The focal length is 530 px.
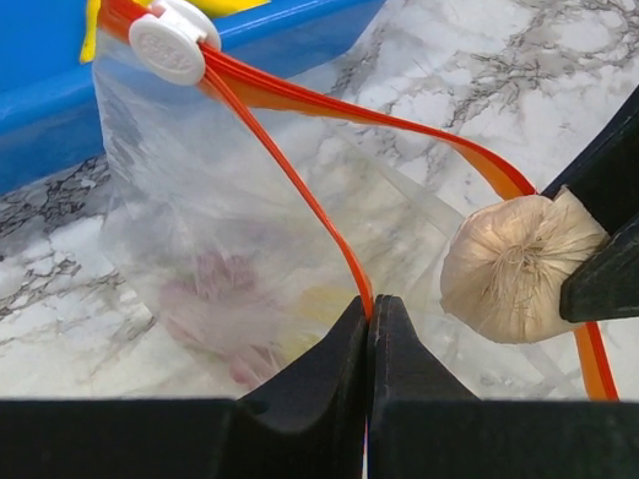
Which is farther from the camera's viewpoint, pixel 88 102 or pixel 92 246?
pixel 92 246

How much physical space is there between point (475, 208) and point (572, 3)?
0.980 ft

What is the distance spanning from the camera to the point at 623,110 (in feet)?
0.507

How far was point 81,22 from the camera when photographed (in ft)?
1.339

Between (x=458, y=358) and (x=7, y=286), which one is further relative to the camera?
(x=458, y=358)

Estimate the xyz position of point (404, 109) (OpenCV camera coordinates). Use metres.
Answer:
(0.074, -0.113, 0.455)

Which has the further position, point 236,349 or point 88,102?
point 236,349

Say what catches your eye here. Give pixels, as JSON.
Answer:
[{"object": "orange-red zipper", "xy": [298, 179]}]

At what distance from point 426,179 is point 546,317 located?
0.308 m

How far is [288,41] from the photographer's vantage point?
364mm

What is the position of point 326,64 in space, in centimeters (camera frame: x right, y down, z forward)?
(0.8, -14.8, 45.1)

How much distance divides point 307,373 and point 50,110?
0.746 ft

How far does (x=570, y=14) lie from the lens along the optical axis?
544 millimetres

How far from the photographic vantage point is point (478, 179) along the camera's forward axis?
0.451 metres

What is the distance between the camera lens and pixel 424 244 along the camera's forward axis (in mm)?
404

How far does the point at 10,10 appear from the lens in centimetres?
39.9

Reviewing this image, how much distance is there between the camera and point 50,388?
337mm

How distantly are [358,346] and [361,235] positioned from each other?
11.75 inches
